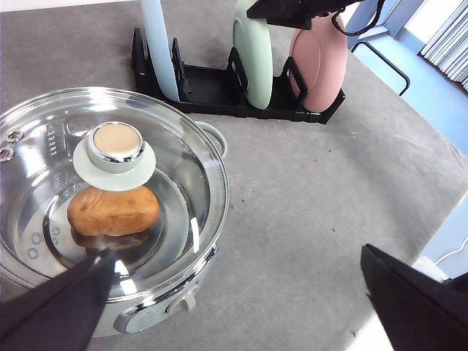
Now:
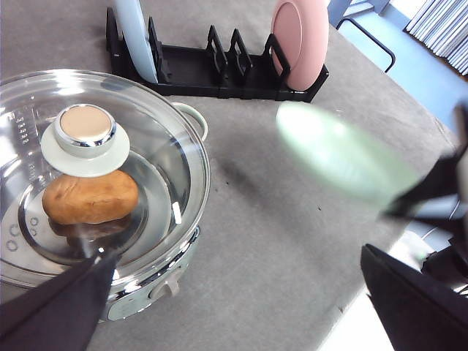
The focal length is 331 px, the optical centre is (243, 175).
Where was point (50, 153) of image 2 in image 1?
[80, 166]
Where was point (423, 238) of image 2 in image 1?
[436, 263]
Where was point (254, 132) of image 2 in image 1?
[270, 151]
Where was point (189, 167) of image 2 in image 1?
[208, 185]
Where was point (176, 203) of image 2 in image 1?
[194, 219]
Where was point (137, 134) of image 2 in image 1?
[160, 151]
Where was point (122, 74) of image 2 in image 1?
[146, 92]
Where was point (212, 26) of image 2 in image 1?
[233, 48]
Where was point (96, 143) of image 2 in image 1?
[125, 160]
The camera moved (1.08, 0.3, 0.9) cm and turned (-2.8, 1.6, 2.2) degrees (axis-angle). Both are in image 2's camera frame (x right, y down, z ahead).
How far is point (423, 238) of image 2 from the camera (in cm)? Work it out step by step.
Same point in image 1: (436, 263)
Lens distortion: small
With the camera's turn undone = (436, 263) rotated by (2.8, -1.6, -2.2) degrees = (425, 238)
Parallax in x = 425 − 423 = 2 px, too small to triangulate
Depth ≈ 62.0 cm
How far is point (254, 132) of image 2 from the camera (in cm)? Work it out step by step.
Same point in image 1: (270, 151)
Lens distortion: small
With the camera's turn undone = (270, 151) rotated by (2.8, -1.6, -2.2) degrees = (260, 134)
Parallax in x = 260 − 254 = 6 px, too small to triangulate
Depth ≈ 62.4 cm
